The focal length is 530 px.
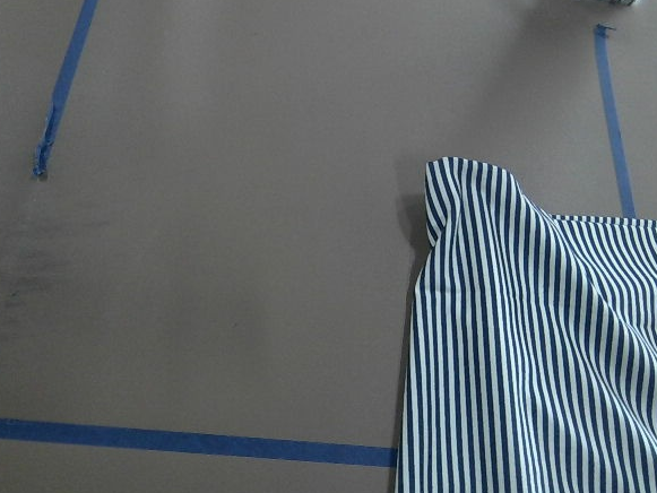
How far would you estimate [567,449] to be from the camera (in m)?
0.296

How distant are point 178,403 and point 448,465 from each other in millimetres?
150

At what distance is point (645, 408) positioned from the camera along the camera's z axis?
0.317 meters

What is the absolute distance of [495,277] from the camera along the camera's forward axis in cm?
32.6

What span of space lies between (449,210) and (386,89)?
0.109 metres

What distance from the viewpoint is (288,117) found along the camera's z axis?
0.364 m

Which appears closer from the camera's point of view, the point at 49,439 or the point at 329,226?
the point at 49,439

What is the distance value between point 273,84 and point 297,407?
0.725 ft

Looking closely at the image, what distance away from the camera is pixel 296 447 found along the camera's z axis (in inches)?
11.08

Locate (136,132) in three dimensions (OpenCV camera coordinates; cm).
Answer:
(-12.5, -7.4, 34.3)

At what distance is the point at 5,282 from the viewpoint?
29.5 cm

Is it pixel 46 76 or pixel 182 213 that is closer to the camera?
pixel 182 213

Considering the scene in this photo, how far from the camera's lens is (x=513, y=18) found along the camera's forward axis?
42.9cm

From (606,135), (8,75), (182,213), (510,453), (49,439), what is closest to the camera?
(49,439)

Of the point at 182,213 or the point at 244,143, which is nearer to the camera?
the point at 182,213

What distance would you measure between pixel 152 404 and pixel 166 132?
0.567 feet

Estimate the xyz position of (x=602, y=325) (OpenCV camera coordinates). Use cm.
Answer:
(16.8, 4.8, 32.3)

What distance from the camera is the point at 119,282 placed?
0.997 feet

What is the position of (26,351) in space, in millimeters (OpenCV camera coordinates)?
(-163, 56, 283)

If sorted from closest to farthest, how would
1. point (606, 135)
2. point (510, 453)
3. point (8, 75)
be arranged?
point (510, 453)
point (8, 75)
point (606, 135)

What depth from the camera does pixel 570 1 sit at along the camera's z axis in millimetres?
446

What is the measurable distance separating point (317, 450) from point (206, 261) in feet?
0.412

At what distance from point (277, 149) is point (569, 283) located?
8.11 inches
